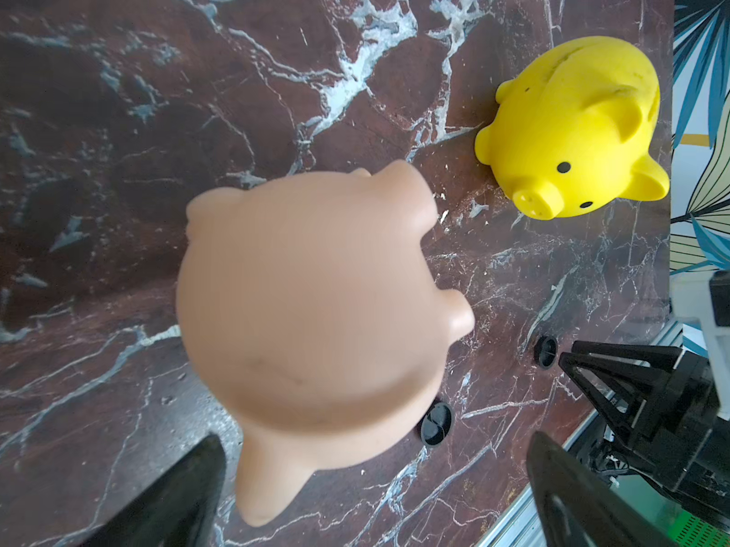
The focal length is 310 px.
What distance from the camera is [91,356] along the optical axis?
5.64 inches

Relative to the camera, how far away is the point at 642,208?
43.4cm

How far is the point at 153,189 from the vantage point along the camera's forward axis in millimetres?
148

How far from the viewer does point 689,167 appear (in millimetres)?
501

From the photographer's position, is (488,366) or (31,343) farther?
(488,366)

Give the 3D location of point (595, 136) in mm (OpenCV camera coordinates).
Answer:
(138, -77, 178)

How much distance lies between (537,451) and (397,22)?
0.24 metres

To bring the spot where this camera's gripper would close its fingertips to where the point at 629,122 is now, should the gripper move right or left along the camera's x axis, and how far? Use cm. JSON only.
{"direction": "right", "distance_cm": 14.5}

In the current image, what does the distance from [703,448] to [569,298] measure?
168 millimetres

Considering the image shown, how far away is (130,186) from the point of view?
14.4cm

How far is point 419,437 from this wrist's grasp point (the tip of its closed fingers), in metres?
0.18

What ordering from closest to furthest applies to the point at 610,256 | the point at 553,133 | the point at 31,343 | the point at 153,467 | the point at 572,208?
the point at 31,343, the point at 153,467, the point at 553,133, the point at 572,208, the point at 610,256

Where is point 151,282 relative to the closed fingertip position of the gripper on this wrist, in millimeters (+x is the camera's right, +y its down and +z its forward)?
(-106, -46, 56)

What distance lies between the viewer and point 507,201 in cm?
28.0

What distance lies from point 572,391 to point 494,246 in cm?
24.0

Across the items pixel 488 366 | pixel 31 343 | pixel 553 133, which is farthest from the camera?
pixel 488 366

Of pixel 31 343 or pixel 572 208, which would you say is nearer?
pixel 31 343

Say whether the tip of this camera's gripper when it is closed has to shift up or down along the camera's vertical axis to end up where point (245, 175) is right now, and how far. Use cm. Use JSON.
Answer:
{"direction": "up", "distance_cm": 10.0}

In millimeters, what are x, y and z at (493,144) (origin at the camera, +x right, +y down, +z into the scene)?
(99, -92, 232)

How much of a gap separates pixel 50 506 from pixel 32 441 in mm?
30

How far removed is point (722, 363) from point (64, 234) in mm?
385

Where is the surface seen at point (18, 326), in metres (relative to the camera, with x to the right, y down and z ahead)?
(-0.143, 0.020, 0.131)

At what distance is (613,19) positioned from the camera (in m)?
0.34

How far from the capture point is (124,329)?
0.15 meters

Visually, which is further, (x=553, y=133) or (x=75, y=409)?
(x=553, y=133)

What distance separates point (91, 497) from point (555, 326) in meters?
0.40

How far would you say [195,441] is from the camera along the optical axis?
0.17m
